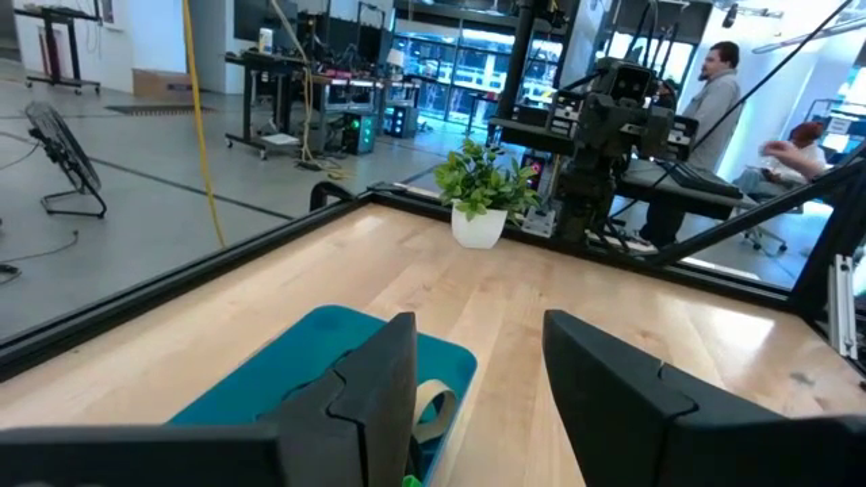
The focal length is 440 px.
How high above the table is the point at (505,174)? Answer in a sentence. Relative to the table, the height of the point at (505,174) is 5 inches.
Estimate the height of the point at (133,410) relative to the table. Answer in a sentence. Measured up from the table, the point at (133,410) is at 0 inches.
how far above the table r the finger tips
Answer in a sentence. To bring its tips level with the table, the hand must descend 7 inches.
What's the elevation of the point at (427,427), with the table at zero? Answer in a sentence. Measured up from the table, the point at (427,427) is at 1 inch.
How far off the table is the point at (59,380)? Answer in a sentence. Measured up from the table, the point at (59,380) is at 0 inches.
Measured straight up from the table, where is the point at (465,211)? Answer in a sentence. The point at (465,211) is 2 inches above the table.
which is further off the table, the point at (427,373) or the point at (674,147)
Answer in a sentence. Of the point at (427,373) and the point at (674,147), the point at (674,147) is higher.
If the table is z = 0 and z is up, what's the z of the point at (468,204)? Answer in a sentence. The point at (468,204) is 3 inches above the table.
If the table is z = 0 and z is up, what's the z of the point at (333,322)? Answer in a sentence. Relative to the table, the height of the point at (333,322) is 2 inches.
